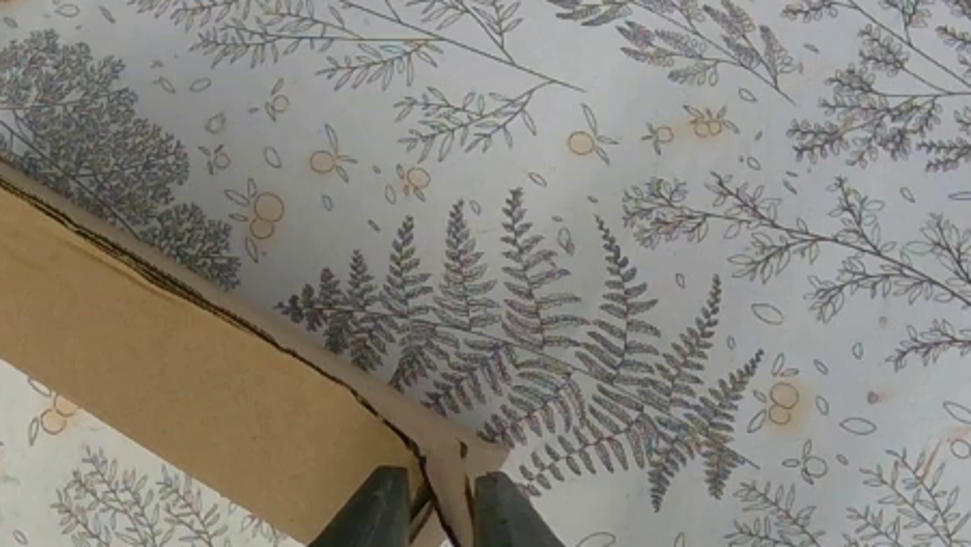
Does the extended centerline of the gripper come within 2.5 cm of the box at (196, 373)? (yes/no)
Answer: no
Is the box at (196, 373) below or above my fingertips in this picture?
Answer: The box at (196, 373) appears above the fingertips in the picture.
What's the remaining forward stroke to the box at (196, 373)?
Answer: About 3.1 cm along the axis.
